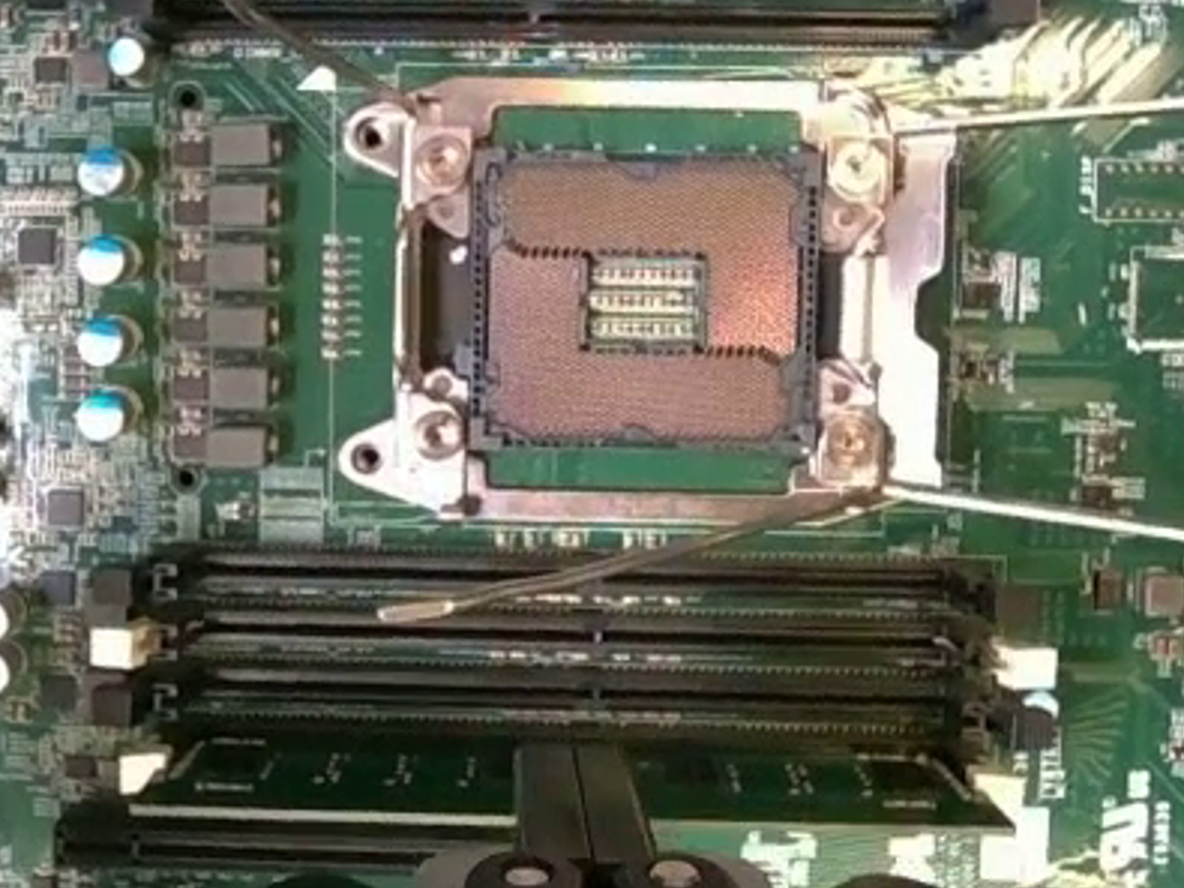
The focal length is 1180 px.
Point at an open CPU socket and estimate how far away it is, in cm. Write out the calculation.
Position in the image: (648, 298)
Endpoints: (396, 297), (915, 305)
Span in the image = sqrt((915 - 396)^2 + (305 - 297)^2) = 519 px
Physical span: about 8.6 cm
Depth = focal length * physical span / span in the image = 1180 * 8.6 / 519 = 19.6 cm
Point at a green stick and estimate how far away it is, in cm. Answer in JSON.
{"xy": [280, 778], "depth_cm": 19.1}
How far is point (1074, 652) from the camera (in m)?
0.21
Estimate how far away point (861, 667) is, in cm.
20.4
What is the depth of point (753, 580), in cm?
20.4
